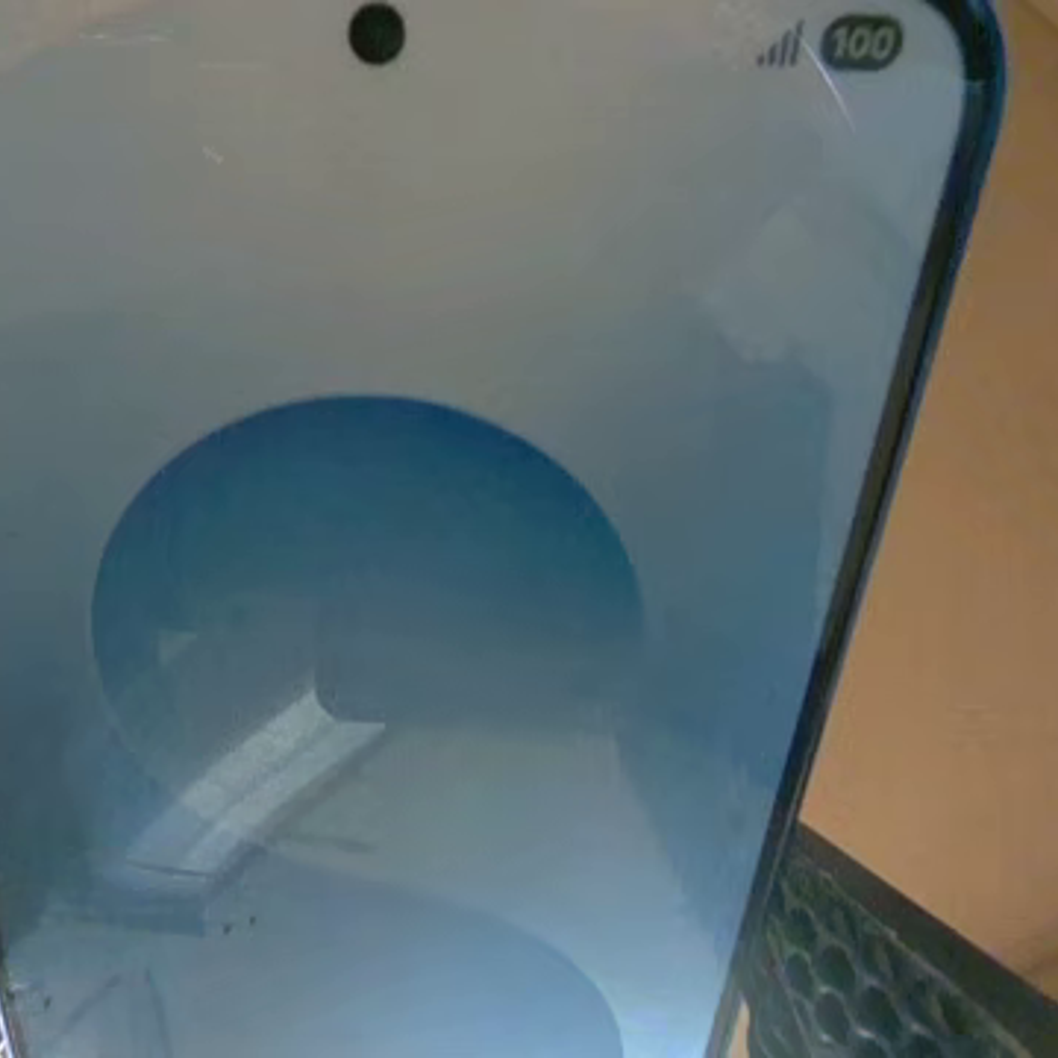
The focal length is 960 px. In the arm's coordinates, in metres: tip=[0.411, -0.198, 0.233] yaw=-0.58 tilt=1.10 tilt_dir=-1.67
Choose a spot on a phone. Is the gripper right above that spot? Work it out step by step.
Phone: pixel (380, 318)
Spot straight below the gripper: (377, 867)
Offset right in the picture ~ 0.026 m
Offset up in the picture ~ 0.041 m
Picture right, in the arm's axes = (cos(yaw), sin(yaw)) = (cos(-0.58), sin(-0.58)) = (0.836, -0.548)
Picture up, in the arm's axes = (-sin(yaw), cos(yaw)) = (0.548, 0.836)
Move = offset right * picture right + offset up * picture up = 0.026 * (0.836, -0.548) + 0.041 * (0.548, 0.836) = (0.044, 0.020) m
Target = tip + move = (0.411, -0.198) + (0.044, 0.020) = (0.455, -0.178) m
Distance to move = sqrt(0.044**2 + 0.020**2) = 0.048 m
Lined up (within 0.02 m)? 0.048 >= 0.02, so no
